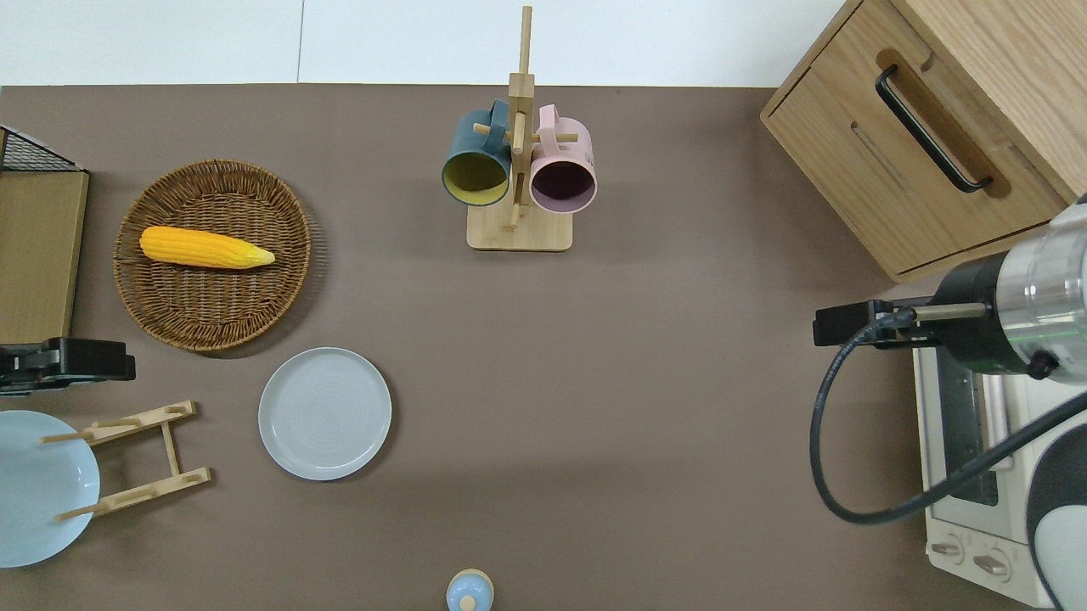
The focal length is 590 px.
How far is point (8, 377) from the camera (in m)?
0.399
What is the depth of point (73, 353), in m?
0.414
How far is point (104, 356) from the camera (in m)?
0.451
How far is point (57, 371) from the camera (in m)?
0.402
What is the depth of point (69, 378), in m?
0.440
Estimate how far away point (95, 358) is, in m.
0.430
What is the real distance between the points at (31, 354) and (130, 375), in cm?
9.5
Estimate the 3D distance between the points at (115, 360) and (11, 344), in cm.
6.1
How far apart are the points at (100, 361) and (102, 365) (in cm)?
2.1
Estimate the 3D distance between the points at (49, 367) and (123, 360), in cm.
5.6
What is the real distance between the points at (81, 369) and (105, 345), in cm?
2.8
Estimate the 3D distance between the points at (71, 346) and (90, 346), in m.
0.014
